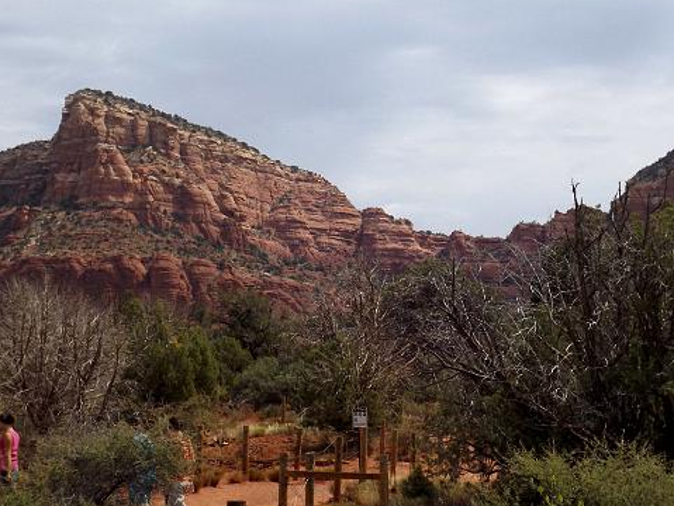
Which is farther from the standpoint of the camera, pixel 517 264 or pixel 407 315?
pixel 407 315

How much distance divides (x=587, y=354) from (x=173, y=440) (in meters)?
6.28

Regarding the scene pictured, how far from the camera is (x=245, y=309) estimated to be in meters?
61.2

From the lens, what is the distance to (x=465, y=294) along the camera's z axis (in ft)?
55.8

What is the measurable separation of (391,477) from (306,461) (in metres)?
7.59

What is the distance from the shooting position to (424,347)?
19.1 metres

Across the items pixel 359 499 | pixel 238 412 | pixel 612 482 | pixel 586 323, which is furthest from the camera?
pixel 238 412

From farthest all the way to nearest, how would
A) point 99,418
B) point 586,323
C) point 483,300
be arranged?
point 99,418 > point 483,300 > point 586,323

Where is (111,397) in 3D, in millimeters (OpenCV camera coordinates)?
(-6377, 4088, 32265)

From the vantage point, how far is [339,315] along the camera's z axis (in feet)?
133

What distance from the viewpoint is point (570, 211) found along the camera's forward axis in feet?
52.4

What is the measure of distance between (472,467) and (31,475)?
9.56 m

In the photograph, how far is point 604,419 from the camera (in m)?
14.7

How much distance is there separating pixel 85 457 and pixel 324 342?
28.3 m

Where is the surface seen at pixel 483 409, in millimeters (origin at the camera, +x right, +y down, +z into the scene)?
(2215, 2371, 16823)

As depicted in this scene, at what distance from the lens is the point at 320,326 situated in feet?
129

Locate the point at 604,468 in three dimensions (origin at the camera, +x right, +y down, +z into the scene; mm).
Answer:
(1776, 1435, 7359)

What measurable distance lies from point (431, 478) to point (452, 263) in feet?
24.1

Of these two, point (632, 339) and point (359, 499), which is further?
point (359, 499)

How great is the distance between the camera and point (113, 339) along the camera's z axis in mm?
35217

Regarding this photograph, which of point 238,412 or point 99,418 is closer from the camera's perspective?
point 99,418

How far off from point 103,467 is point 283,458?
882 centimetres

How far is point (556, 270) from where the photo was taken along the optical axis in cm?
1664
